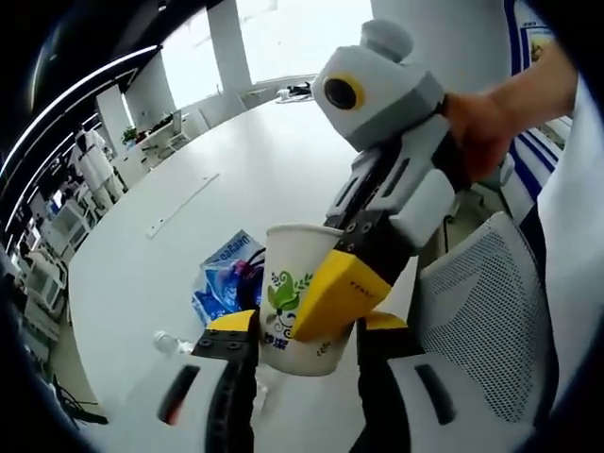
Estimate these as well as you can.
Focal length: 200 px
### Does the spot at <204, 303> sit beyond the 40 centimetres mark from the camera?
no

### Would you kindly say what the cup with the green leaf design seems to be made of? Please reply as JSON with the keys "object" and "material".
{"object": "cup", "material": "paper"}

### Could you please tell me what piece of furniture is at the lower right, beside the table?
A mesh-backed chair

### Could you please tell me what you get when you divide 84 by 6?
Dividing 84 by 6 gives 14.

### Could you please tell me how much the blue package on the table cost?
I'm sorry, but the photo can't show how much the blue package cost.

